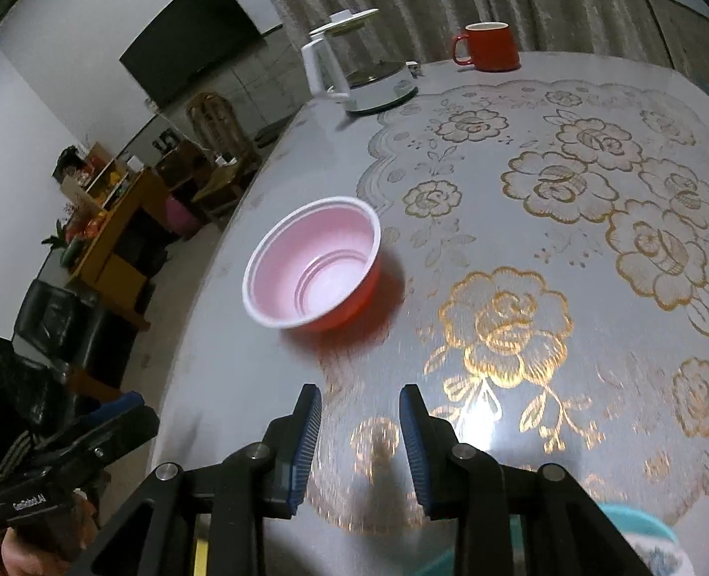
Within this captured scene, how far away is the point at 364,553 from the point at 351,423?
9.0cm

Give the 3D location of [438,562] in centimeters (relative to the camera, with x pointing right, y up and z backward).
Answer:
(4.4, -14.2, -10.7)

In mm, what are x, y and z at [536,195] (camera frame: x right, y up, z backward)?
(159, 85, -227)

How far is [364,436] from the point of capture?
0.593 feet

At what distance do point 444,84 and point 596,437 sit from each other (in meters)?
0.526

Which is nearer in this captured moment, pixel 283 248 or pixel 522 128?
pixel 283 248

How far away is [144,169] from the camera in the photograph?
2116mm

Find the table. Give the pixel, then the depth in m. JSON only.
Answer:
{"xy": [591, 213], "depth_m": 0.195}

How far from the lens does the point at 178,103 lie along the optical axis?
5.416 feet

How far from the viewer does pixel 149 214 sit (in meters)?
2.211

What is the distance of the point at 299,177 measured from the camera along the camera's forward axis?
0.406 meters

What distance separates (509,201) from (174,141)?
2564 mm

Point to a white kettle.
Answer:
[352, 68]

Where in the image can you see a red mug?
[489, 46]

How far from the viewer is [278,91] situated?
1633 millimetres

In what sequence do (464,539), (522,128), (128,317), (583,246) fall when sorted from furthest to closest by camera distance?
(128,317) → (522,128) → (583,246) → (464,539)

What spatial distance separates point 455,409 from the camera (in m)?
0.167

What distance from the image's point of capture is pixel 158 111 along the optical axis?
1696mm

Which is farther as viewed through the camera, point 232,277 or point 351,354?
point 232,277

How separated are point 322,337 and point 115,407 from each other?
18.3cm
